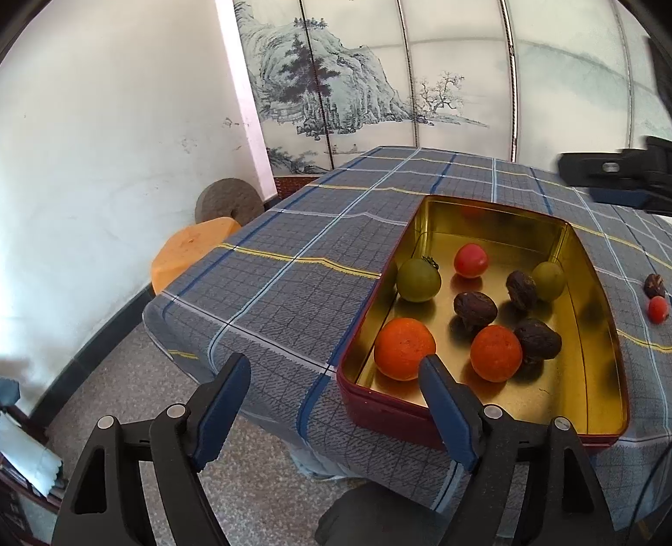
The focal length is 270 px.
quick check: the spot at pixel [508, 236] or the spot at pixel [132, 413] closer to cam? Use a full sentence. Of the spot at pixel [508, 236] and the spot at pixel [132, 413], the lower depth value goes to the spot at pixel [508, 236].
How much further away from here is the spot at pixel [103, 259] than the spot at pixel [193, 351] (m)? Use a full sentence. The range offset of the spot at pixel [103, 259] beyond the spot at pixel [193, 351] is 0.754 m.
How far does the camera sit from the spot at pixel [419, 374] (m)? Use a full sentence. In camera coordinates, the spot at pixel [419, 374] has a depth of 0.103 m.
What's the camera depth reading for the spot at pixel [192, 144] (m)? Tell me briefly. The spot at pixel [192, 144] sits 1.248 m from the camera.
Depth of the spot at pixel [363, 118] from the viewer (m)? Use a full sentence. Along the camera's viewing axis, the spot at pixel [363, 118] is 1.170 m out.
